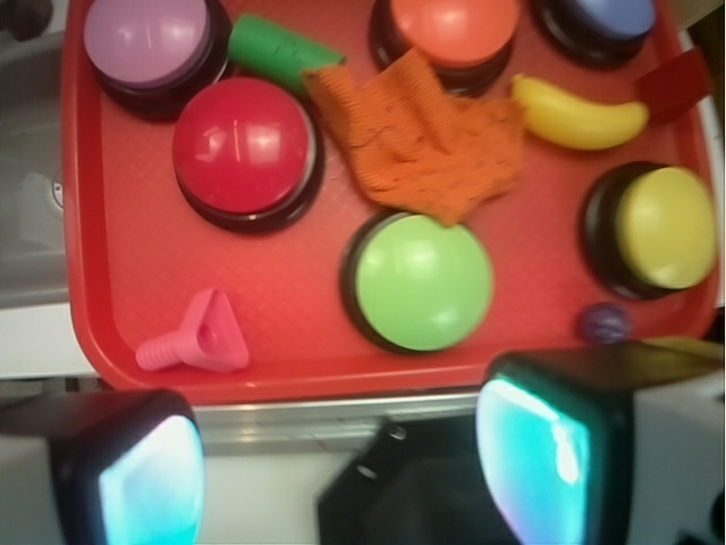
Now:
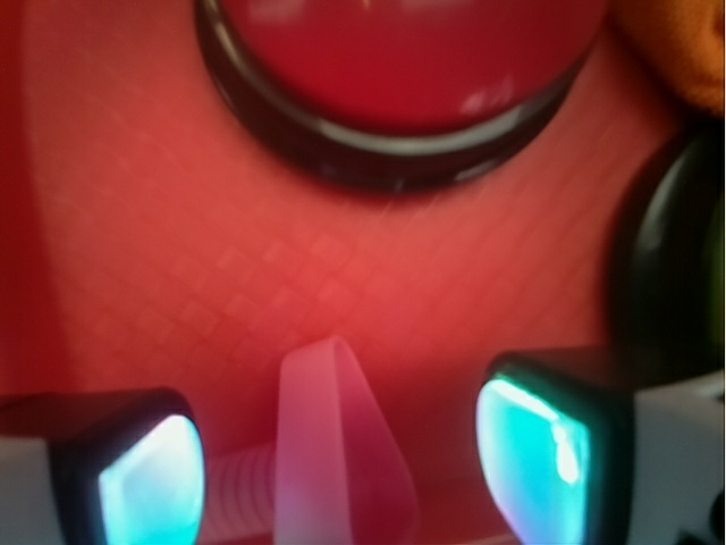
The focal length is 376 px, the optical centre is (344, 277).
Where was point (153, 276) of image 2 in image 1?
[150, 259]
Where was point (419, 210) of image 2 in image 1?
[259, 240]
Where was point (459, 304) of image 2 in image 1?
[274, 280]
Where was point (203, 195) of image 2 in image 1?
[174, 228]
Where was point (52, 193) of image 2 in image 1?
[111, 222]
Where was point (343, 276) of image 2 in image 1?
[227, 265]
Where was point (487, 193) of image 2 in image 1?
[288, 235]
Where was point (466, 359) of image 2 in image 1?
[276, 303]
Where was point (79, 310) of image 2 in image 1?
[117, 271]
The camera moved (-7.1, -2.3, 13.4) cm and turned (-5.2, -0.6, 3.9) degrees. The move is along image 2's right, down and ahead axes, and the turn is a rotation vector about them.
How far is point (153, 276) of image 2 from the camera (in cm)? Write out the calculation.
In image 1: (150, 259)
Lens distortion: small
Corrected for the turn = (150, 259) rotated by (5.2, 0.6, -3.9) degrees = (152, 238)
Disparity in y = 238 - 276 = -38 px
Pixels from centre = 238 - 277 = -39 px
Depth = (focal length * move down - pixels from centre * move ahead) / disparity = (376 * (-2.3) - (-39) * 13.4) / (-38) = (-864.8 - (-522.6)) / (-38) = -342.2 / (-38) = 9.0 cm
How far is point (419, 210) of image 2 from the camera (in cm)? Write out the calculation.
In image 1: (259, 240)
Lens distortion: small
Corrected for the turn = (259, 240) rotated by (5.2, 0.6, -3.9) degrees = (259, 211)
Disparity in x = 259 - 419 = -160 px
Pixels from centre = 259 - 344 = -85 px
Depth = (focal length * move right - pixels from centre * move ahead) / disparity = (376 * (-7.1) - (-85) * 13.4) / (-160) = (-2669.6 - (-1139)) / (-160) = -1530.6 / (-160) = 9.6 cm
